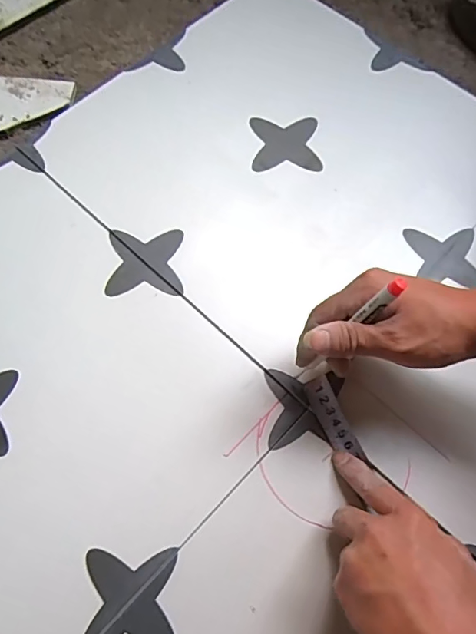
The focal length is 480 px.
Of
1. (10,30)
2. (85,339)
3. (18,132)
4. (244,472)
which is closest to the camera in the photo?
(244,472)

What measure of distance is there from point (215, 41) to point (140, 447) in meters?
0.47

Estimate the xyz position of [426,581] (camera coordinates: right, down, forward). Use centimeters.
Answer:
(10.6, 14.9, 26.6)

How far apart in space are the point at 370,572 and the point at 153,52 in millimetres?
571

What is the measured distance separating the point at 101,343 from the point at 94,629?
223mm

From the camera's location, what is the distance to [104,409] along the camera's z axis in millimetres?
398

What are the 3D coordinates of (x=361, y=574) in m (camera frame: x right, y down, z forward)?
(0.073, 0.154, 0.281)

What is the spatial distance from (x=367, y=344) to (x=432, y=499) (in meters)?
0.15

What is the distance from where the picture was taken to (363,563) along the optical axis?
0.28m

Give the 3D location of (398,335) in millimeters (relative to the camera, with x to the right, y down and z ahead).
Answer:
(105, 13, 320)

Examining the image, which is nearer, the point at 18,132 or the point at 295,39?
the point at 18,132

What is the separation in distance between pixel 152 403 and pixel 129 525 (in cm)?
9.9

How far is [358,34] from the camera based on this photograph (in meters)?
0.59

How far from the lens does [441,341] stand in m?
0.32

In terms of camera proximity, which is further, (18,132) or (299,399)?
(18,132)

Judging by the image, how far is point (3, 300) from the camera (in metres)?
0.43

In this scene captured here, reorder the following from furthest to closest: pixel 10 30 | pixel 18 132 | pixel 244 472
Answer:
1. pixel 10 30
2. pixel 18 132
3. pixel 244 472

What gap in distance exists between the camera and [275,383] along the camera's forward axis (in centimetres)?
40.8

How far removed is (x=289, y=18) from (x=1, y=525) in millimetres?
617

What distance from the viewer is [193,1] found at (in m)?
0.61

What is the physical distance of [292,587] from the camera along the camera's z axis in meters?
0.34

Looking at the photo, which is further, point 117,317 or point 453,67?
point 453,67

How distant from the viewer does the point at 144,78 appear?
0.54m
